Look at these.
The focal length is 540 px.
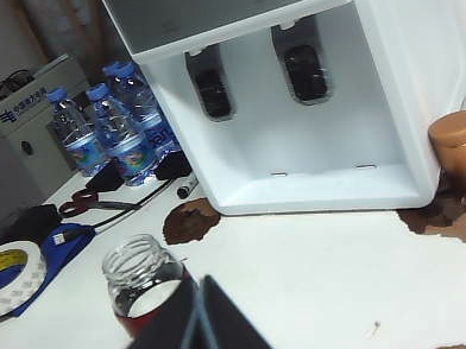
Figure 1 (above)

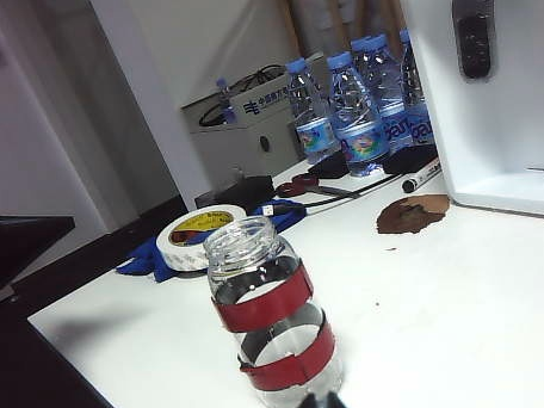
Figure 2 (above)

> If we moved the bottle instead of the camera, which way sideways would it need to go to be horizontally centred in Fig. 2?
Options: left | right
left
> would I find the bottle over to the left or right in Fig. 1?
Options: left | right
left
